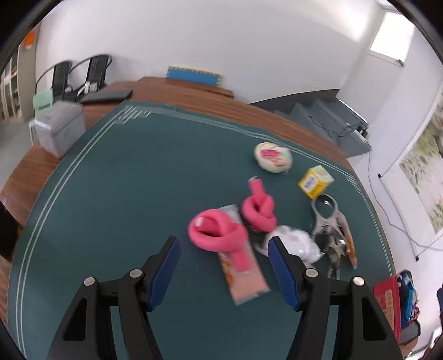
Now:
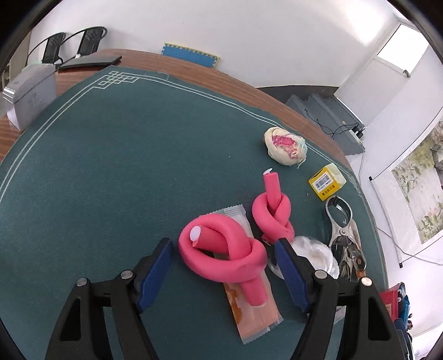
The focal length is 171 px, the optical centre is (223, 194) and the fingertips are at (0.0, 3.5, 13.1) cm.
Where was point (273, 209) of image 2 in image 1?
[259, 206]
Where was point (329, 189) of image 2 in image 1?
[316, 189]
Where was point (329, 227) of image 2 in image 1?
[314, 219]
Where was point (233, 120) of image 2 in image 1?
[230, 140]
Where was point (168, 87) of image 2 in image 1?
[175, 119]
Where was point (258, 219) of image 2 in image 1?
[245, 213]
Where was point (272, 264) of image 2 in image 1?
[259, 247]
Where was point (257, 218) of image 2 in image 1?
[244, 213]
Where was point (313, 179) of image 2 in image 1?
[301, 181]
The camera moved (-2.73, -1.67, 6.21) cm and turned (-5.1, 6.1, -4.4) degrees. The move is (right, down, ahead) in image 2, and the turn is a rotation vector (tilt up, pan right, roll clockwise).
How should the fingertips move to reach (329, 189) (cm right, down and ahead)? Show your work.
Match in image 1: (316, 189)
Lens distortion: too large to triangulate
Depth ≈ 23.4 cm
Right of the camera ≈ 16.9 cm
Down from the camera ≈ -0.8 cm
From the fingertips = (right, down, depth) - fingertips = (16.9, -0.8, 23.4) - (0.0, 3.5, 13.1) = (16.9, -4.3, 10.3) cm
If I closed now, would that point be between the fingertips? no
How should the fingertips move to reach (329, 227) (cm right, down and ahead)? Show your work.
Match in image 1: (314, 219)
Lens distortion: too large to triangulate
Depth ≈ 20.2 cm
Right of the camera ≈ 14.7 cm
Down from the camera ≈ 4.6 cm
From the fingertips = (right, down, depth) - fingertips = (14.7, 4.6, 20.2) - (0.0, 3.5, 13.1) = (14.7, 1.1, 7.1) cm
If I closed now, would that point be between the fingertips? no
